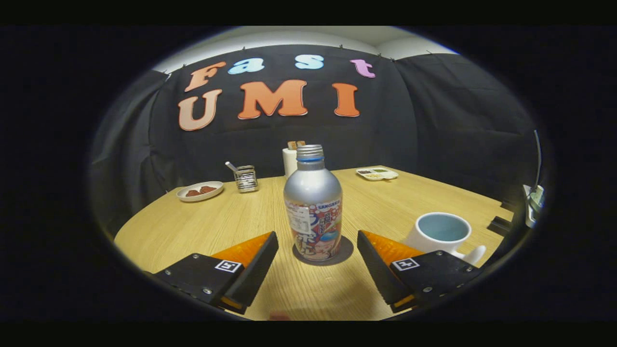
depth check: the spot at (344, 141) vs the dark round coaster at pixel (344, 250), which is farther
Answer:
The spot at (344, 141).
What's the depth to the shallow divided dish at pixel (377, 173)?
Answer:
56.7 cm.
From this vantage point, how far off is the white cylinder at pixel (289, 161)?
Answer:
49.7 cm.
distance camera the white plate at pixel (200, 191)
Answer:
46.9 cm.
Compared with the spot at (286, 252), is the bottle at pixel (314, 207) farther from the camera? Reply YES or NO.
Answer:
NO.
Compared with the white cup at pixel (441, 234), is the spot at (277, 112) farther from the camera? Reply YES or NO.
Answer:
YES.
